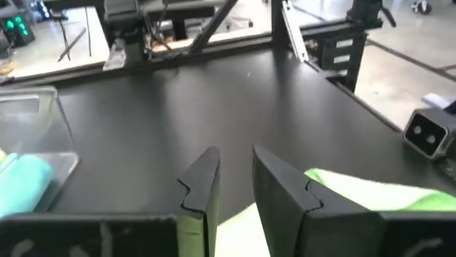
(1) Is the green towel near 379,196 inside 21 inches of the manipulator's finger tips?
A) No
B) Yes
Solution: B)
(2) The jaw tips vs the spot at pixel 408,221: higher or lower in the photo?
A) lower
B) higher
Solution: B)
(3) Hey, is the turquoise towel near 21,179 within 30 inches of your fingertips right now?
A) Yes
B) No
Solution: A)
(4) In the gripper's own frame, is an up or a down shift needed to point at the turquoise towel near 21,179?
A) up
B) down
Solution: B)
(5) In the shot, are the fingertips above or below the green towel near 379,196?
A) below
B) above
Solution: B)
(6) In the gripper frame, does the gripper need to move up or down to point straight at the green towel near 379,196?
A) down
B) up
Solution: A)
